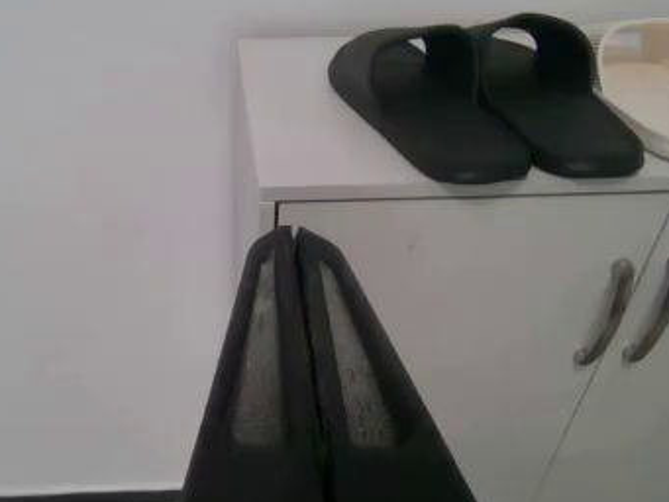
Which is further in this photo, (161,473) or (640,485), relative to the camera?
(161,473)

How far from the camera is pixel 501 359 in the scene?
0.402 m

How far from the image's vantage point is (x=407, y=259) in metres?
0.339

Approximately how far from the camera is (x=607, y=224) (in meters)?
0.355

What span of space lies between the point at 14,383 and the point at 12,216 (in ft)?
0.691

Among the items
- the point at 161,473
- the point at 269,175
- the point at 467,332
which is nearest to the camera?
the point at 269,175

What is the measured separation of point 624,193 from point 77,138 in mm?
399

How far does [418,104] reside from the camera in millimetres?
363

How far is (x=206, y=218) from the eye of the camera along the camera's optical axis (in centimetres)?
57.3

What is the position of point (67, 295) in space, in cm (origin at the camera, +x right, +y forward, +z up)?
(-25.9, 59.1, -4.2)

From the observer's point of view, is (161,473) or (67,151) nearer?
(67,151)

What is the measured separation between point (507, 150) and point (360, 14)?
0.235m

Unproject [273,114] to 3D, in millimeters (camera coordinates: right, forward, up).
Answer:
(-36, 367, 78)

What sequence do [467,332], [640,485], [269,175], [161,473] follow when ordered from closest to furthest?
[269,175], [467,332], [640,485], [161,473]

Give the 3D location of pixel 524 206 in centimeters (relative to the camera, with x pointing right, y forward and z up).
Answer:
(9.2, 33.7, 2.2)

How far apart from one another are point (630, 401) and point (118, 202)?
16.60 inches

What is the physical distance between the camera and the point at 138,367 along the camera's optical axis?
659mm

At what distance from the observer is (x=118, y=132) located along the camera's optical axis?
51.5 cm

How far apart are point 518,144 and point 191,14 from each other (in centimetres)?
27.5

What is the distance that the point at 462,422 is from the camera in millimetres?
433

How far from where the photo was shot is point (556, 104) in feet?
1.227

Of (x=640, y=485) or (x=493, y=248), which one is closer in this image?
(x=493, y=248)

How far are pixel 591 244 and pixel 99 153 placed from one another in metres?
0.378
